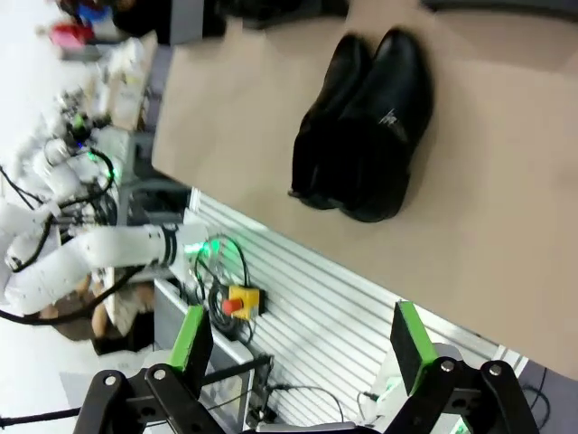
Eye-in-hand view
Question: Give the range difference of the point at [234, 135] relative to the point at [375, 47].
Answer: 0.248m

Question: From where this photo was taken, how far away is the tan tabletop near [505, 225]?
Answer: 0.316m

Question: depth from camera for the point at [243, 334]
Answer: 0.887m

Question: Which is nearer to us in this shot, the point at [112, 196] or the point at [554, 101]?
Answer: the point at [554, 101]

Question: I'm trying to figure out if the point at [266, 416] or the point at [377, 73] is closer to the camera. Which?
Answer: the point at [377, 73]

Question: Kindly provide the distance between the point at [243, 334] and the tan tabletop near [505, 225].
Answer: 0.752m

